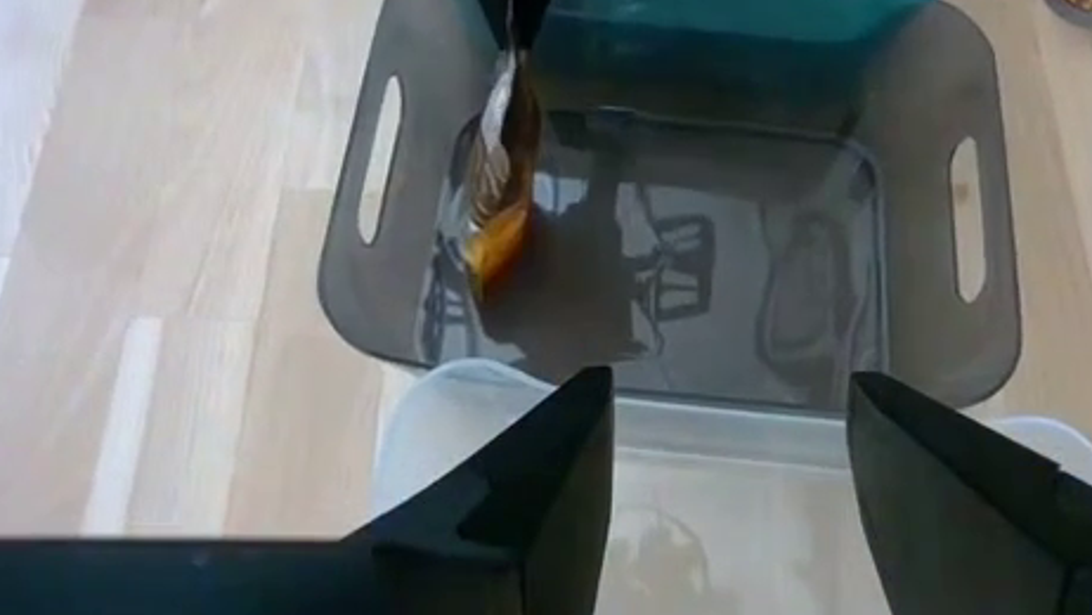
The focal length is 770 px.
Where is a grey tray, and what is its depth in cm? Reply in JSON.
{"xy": [769, 102], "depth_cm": 32.5}
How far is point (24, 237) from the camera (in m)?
0.289
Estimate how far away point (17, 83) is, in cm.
31.2
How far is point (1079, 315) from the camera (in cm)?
30.9
